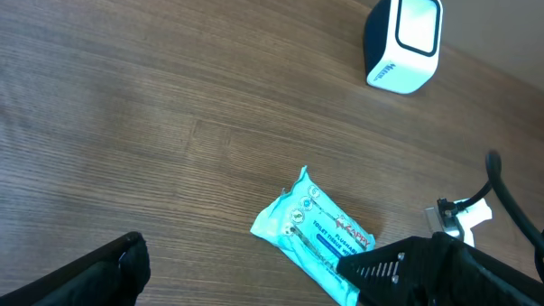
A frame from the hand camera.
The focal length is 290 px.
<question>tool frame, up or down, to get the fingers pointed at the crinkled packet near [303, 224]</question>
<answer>down</answer>
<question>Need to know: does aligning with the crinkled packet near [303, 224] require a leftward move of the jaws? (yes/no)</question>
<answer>no</answer>
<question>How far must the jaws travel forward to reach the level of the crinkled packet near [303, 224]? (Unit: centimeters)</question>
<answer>14.8 cm</answer>
